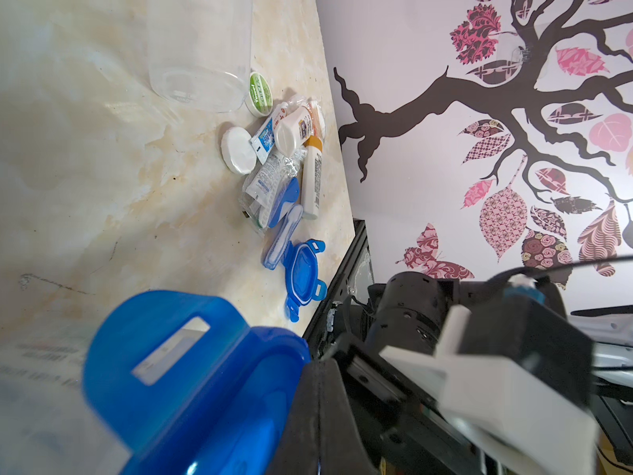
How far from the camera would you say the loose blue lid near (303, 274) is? The estimated depth of the loose blue lid near (303, 274) from the camera is 40.6 centimetres.
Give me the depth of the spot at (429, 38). In this image, the depth of the spot at (429, 38) is roughly 51.8 centimetres.
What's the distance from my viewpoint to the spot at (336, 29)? The spot at (336, 29) sits 56.8 centimetres from the camera.
